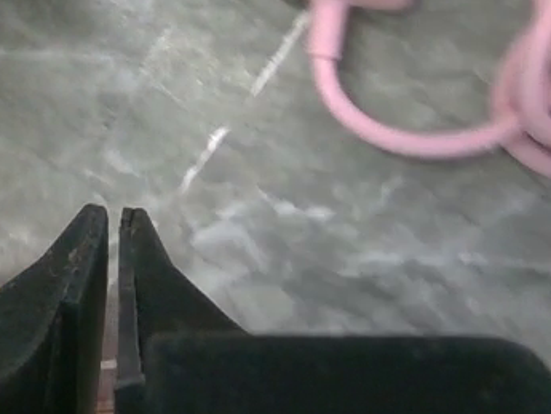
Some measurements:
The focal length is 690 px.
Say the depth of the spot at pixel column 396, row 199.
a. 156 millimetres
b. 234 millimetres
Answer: b
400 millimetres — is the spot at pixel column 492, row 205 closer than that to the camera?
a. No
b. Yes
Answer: b
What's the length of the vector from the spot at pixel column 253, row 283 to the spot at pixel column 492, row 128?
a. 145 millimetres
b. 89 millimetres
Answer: b
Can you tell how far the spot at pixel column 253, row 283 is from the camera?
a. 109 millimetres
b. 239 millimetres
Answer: b
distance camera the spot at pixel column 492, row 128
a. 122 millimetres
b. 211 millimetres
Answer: b
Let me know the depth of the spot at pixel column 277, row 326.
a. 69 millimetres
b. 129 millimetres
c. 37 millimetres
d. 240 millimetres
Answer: d
